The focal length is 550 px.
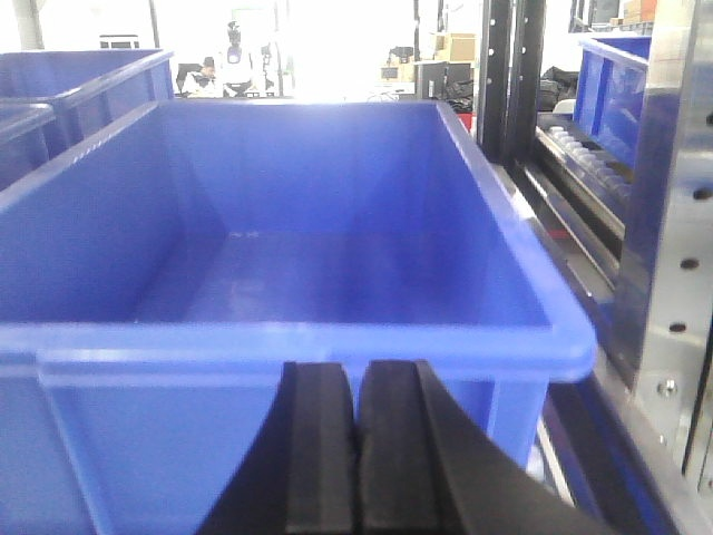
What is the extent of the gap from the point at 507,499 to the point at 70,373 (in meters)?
0.221

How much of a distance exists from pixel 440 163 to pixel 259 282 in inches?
9.30

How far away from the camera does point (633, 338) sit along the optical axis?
0.427 meters

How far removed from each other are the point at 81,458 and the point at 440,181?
42.3 cm

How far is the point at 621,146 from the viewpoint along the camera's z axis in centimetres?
94.0

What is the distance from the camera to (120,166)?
1.778 feet

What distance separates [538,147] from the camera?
0.988 meters

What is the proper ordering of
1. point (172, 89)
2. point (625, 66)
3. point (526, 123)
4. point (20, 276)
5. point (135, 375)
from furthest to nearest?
1. point (172, 89)
2. point (526, 123)
3. point (625, 66)
4. point (20, 276)
5. point (135, 375)

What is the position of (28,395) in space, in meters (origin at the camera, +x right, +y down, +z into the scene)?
(-0.152, 0.068, 0.260)

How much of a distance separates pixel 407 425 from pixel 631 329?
399mm

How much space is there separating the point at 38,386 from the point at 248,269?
1.237ft

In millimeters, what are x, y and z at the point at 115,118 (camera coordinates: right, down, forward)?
(-352, -194, 820)

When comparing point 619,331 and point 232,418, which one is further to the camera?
point 619,331

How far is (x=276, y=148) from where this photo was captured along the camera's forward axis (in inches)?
26.35

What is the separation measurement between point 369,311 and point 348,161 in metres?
0.212

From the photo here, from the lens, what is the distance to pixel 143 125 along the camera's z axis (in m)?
0.601

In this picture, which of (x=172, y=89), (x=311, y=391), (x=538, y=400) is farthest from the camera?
(x=172, y=89)

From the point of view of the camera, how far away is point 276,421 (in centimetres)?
9.1

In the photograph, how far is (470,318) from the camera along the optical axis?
1.423ft

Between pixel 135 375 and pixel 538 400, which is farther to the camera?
pixel 538 400

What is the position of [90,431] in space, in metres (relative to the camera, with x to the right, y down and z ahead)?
(-0.128, 0.089, 0.271)

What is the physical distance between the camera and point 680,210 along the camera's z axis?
1.241ft

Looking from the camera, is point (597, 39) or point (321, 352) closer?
point (321, 352)
